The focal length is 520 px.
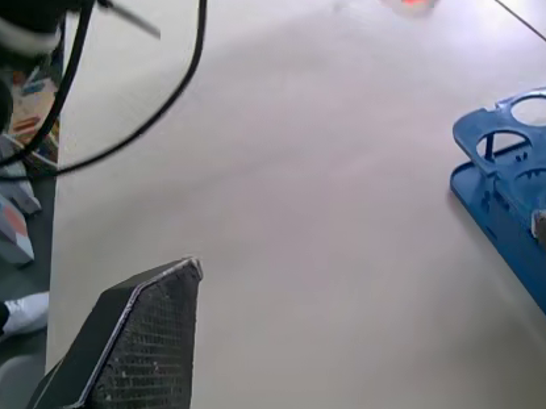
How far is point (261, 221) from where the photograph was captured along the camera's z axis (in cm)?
32.6

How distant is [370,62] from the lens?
0.436 m

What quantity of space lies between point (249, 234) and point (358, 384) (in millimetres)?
117

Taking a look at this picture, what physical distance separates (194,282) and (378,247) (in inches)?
8.29

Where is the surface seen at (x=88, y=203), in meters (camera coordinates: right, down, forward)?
(-0.122, 0.000, 0.357)

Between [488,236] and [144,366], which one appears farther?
[488,236]

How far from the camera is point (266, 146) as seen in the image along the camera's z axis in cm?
37.6

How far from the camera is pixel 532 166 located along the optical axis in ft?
0.852

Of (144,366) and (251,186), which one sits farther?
(251,186)

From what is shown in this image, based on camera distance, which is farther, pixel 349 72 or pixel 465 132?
pixel 349 72

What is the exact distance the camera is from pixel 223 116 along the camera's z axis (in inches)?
16.03

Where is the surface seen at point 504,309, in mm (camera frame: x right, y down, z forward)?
(119, 54, 253)

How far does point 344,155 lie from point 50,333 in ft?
0.694

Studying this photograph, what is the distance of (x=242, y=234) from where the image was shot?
1.053 feet

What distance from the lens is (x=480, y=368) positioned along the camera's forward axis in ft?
0.776

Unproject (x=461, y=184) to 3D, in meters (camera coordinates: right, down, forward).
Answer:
(0.115, -0.012, 0.310)

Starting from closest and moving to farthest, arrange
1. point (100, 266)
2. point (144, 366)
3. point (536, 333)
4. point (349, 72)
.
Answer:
point (144, 366)
point (536, 333)
point (100, 266)
point (349, 72)

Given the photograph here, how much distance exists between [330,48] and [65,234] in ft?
0.879

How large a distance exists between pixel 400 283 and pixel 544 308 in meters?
0.074

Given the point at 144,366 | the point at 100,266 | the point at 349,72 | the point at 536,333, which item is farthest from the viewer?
the point at 349,72

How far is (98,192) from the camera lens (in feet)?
1.190

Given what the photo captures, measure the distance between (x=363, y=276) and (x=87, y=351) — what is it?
23.0 cm

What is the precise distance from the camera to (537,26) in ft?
1.403
